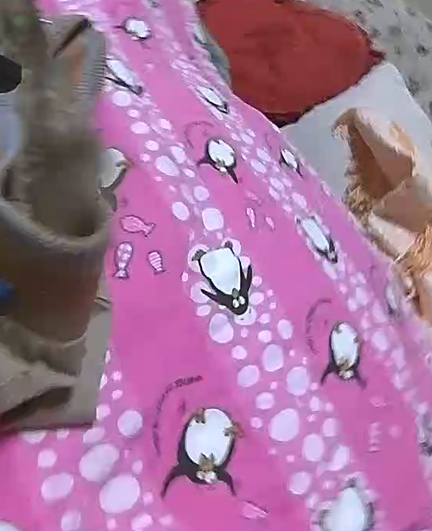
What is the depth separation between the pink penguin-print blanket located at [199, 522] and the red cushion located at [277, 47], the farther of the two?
Around 65.2 cm
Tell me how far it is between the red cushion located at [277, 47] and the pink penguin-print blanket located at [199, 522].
Around 86.6 cm
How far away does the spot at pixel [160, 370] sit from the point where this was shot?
Around 26.2 cm
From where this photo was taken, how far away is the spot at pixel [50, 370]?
Around 20.4 cm
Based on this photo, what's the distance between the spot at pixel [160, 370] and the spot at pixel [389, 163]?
Around 54.3 cm
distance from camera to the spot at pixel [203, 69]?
Around 59.6 cm
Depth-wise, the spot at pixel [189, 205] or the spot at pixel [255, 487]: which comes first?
The spot at pixel [255, 487]
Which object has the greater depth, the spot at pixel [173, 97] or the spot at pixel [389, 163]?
The spot at pixel [389, 163]
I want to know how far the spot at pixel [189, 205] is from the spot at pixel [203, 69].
Around 34.1 cm
